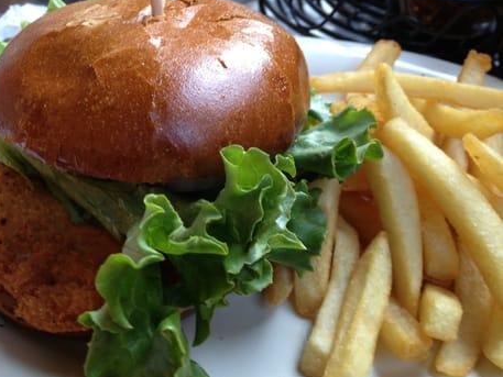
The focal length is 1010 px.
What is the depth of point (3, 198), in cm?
33.9
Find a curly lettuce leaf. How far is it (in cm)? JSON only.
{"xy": [199, 264], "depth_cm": 30.9}
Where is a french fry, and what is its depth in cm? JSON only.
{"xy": [400, 224], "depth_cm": 35.8}
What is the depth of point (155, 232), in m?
0.30
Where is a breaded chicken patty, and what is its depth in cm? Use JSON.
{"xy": [29, 254], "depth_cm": 33.0}
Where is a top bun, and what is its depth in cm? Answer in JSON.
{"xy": [149, 86], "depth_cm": 32.0}
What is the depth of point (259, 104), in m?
0.33
